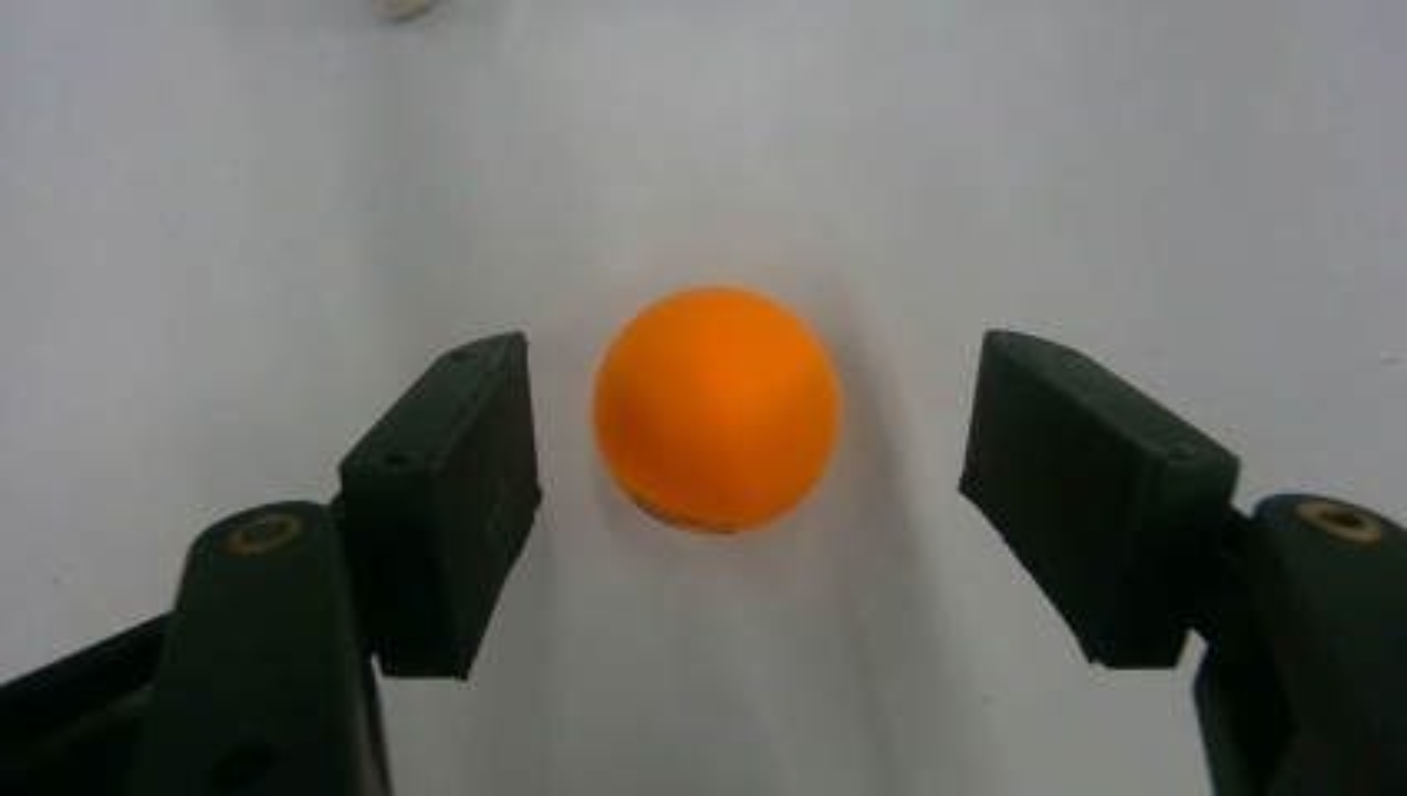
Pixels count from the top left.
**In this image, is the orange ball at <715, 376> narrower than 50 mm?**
Yes.

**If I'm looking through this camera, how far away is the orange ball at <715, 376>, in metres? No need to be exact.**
~0.10 m.

